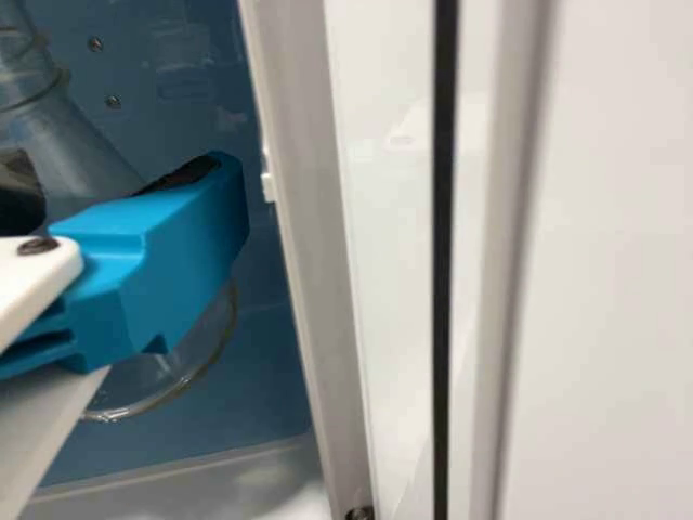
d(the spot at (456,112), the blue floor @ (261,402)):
23.3 cm.
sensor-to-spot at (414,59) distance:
6.9 cm.
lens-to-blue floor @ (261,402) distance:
26.7 cm.
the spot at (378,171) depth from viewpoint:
8.5 cm.
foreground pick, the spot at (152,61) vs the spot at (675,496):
The spot at (675,496).
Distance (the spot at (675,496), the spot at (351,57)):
8.1 cm.
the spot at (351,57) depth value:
8.2 cm.
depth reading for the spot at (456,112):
6.6 cm.
